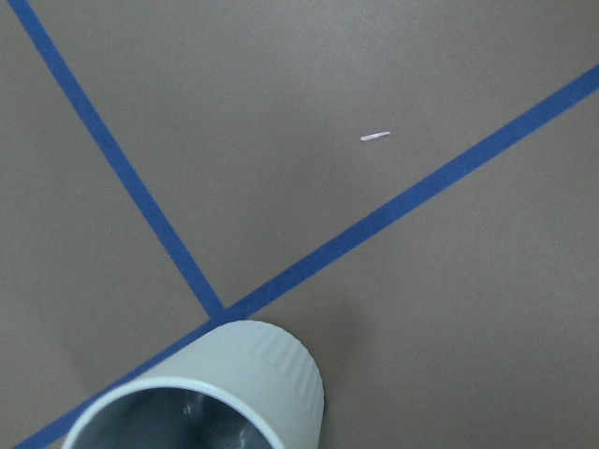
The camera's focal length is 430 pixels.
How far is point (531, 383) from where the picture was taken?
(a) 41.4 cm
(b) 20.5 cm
b
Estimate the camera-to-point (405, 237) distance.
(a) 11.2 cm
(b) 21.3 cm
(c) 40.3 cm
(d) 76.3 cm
b
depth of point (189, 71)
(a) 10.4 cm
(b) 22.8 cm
b
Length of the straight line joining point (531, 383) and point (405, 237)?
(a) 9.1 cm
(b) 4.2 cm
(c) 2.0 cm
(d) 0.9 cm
a
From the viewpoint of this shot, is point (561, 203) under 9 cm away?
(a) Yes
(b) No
b
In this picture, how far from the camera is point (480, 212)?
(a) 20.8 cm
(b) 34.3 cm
a
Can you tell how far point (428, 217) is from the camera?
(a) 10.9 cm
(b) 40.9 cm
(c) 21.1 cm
c
